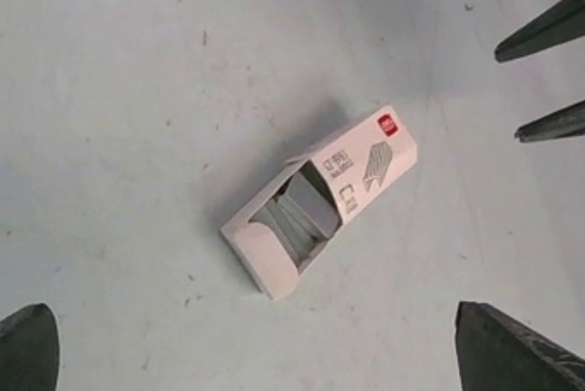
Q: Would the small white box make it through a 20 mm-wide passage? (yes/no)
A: no
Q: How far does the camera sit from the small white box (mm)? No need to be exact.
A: 276 mm
